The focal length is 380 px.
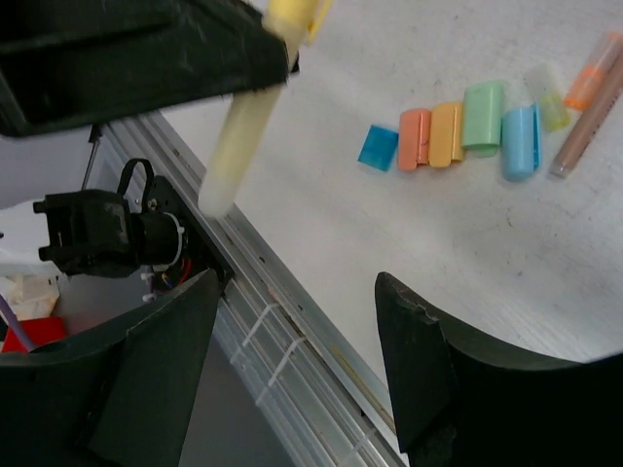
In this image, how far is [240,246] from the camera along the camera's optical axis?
0.424 m

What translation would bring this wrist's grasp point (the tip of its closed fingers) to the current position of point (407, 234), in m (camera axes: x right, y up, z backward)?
(0.079, 0.020, -0.140)

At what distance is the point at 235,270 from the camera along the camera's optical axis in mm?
425

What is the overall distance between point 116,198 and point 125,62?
12.12 inches

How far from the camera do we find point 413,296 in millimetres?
118

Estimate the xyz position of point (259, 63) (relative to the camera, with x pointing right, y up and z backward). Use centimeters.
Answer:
(-1.6, 5.3, -11.5)

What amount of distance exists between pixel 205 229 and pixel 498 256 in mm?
327

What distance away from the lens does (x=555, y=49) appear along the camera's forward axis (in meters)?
0.228

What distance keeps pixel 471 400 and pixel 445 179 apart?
0.231 meters

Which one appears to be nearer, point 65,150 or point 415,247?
point 415,247

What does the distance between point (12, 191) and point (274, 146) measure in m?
0.516

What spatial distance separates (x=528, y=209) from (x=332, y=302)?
0.556ft

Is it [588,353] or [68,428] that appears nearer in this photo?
[68,428]

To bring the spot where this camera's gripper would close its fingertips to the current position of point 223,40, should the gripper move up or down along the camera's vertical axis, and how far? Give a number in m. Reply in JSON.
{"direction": "up", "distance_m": 0.076}

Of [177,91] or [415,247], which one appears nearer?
[177,91]

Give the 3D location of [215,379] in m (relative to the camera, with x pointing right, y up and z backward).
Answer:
(-0.112, -0.164, -0.443)

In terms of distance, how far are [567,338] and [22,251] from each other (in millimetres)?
425

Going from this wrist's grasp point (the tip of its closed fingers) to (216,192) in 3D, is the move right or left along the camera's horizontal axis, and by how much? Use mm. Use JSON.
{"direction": "left", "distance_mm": 30}

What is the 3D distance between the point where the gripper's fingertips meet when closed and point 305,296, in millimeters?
211

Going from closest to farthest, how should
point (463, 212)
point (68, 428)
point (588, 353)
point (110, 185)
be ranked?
point (68, 428)
point (588, 353)
point (463, 212)
point (110, 185)

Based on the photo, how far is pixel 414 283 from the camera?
0.940 feet

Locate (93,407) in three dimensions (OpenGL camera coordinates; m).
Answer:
(-0.038, -0.029, -0.066)

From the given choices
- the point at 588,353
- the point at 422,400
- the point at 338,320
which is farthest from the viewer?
the point at 338,320

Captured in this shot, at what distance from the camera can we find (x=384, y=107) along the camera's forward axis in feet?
0.991

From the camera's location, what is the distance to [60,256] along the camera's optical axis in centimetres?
33.9

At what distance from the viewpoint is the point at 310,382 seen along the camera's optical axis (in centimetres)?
35.5

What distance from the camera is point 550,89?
0.228 m
